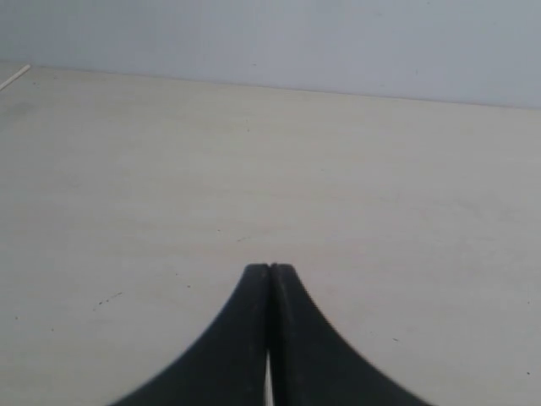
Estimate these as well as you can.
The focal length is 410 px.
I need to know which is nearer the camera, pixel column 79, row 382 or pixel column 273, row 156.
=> Pixel column 79, row 382
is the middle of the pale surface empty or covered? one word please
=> empty
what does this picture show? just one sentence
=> it shows a dark gripper tip pointing over a mostly bare, light-coloured tabletop with a plain pale backdrop behind it.
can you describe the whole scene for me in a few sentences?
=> a pale, light wood-looking surface fills most of the view, with a few small dark marks scattered on it. a dark, pointed gripper pokes up from the bottom edge, and a plain greyish wall or backdrop runs along the top. a bit of something thin and light shows at the upper left edge.
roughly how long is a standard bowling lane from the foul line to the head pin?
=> about 18 metres (60 feet)
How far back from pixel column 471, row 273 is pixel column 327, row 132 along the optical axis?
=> ~8.0 in
